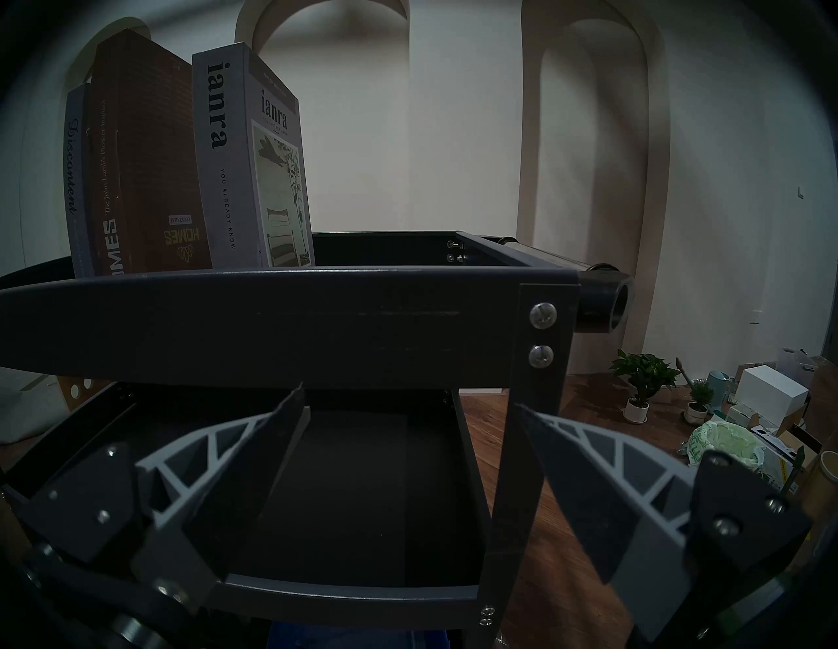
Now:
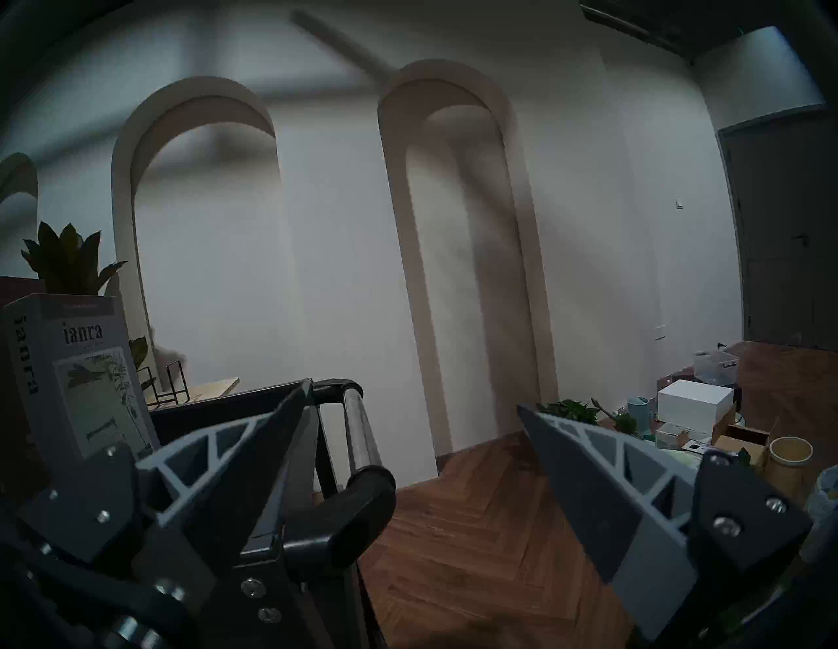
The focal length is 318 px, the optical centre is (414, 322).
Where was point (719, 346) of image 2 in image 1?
[801, 351]
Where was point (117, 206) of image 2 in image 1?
hidden
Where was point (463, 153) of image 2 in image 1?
[604, 68]
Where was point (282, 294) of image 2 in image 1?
[389, 182]
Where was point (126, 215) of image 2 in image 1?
hidden
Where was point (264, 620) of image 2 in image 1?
[529, 365]
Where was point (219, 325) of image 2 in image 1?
[324, 203]
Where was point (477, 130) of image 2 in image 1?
[621, 48]
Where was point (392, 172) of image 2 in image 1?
[524, 71]
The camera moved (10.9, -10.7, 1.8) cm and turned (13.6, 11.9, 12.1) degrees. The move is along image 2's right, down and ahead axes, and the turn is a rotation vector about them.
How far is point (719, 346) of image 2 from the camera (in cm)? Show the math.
Same point in image 1: (801, 351)
Lens distortion: too large to triangulate
Depth by eye ≈ 255.7 cm
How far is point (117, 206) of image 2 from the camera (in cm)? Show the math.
Same point in image 1: hidden, so can't triangulate
Depth by eye ≈ 122.6 cm
